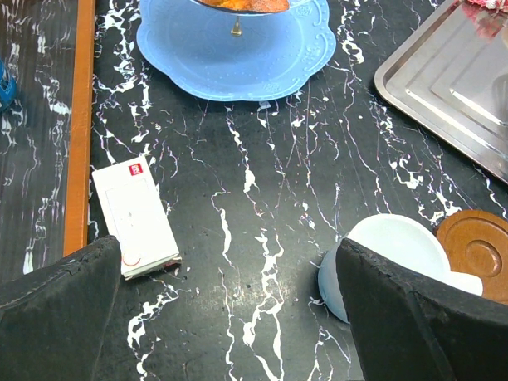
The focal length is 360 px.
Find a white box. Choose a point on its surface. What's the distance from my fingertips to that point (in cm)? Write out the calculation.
Where the fingertips would meet: at (227, 245), depth ≈ 14.9 cm
White box: at (129, 195), depth ≈ 34.9 cm
Forward = object depth − fingertip depth = 34.9 − 14.9 = 20.0 cm
Right of the fingertips ≈ -9.9 cm
Down from the fingertips ≈ -2.5 cm
Distance = √(forward² + right² + down²) = √(20.0² + (-9.9)² + (-2.5)²) = 22.5 cm
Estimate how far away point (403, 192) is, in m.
0.409
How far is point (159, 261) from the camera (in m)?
0.328
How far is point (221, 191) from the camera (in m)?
0.395
